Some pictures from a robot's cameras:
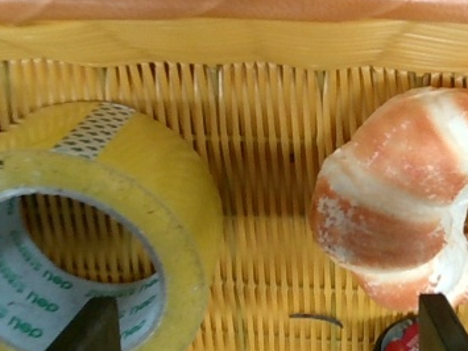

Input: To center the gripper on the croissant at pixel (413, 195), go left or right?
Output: right
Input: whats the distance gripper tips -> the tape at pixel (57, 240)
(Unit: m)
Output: 0.134
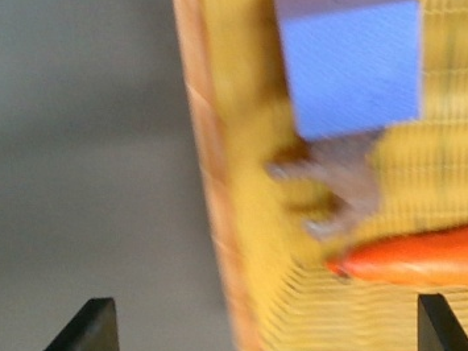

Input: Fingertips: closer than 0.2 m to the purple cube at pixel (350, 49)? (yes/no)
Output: yes
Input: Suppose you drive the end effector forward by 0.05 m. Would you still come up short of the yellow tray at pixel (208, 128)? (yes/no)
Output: yes
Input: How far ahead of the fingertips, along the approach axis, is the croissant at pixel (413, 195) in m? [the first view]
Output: 0.018
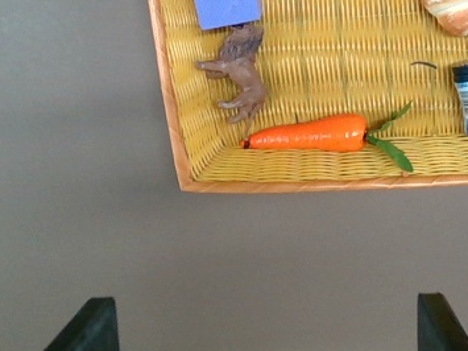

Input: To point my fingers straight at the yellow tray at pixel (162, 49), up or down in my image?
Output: up
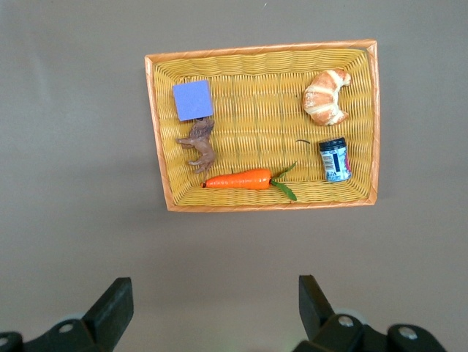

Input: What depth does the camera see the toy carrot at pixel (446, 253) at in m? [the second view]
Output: 0.339
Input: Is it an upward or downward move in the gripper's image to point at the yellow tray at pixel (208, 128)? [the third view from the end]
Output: up
